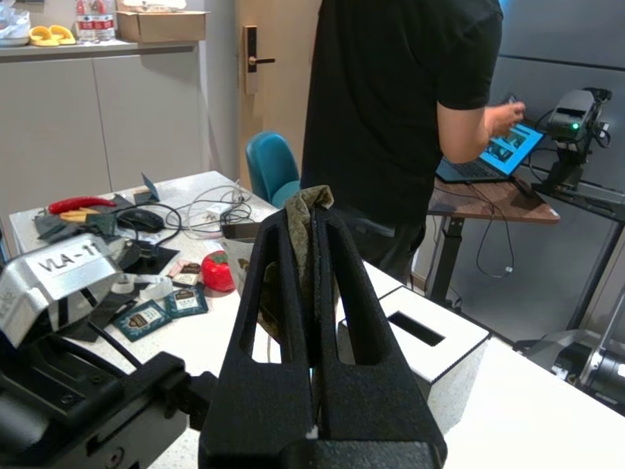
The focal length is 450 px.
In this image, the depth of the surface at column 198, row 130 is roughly 2490 millimeters.
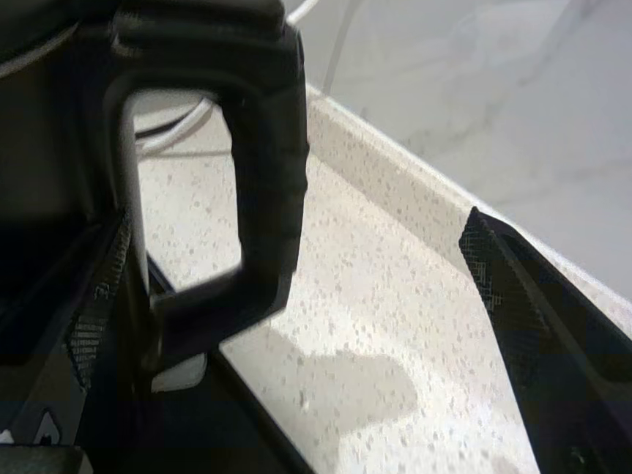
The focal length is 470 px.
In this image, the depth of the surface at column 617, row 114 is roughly 277 millimeters.
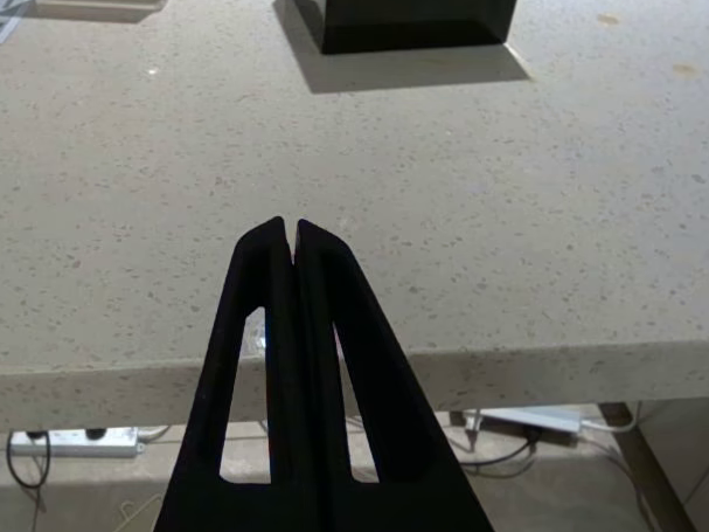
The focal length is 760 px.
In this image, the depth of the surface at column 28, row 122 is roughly 441 millimeters.
